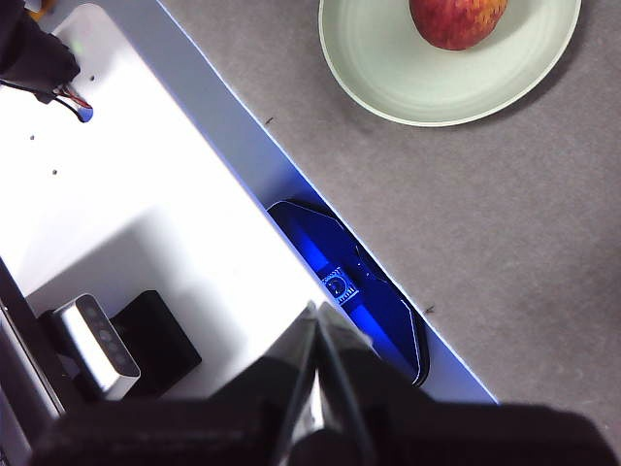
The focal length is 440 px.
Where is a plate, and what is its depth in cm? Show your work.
Pixel: (414, 83)
Edge pixels: (328, 63), (555, 63)
Size in pixels = 555 - 328 = 227 px
True size: about 17.6 cm
Depth = focal length * true size / size in pixels = 440 * 17.6 / 227 = 34.1 cm
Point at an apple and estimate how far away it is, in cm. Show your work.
Pixel: (453, 24)
Edge pixels: (416, 25), (495, 25)
Size in pixels = 495 - 416 = 79 px
True size: about 5.8 cm
Depth = focal length * true size / size in pixels = 440 * 5.8 / 79 = 32.3 cm
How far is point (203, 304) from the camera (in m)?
0.395
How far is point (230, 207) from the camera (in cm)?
39.7
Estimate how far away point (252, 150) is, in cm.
125.2
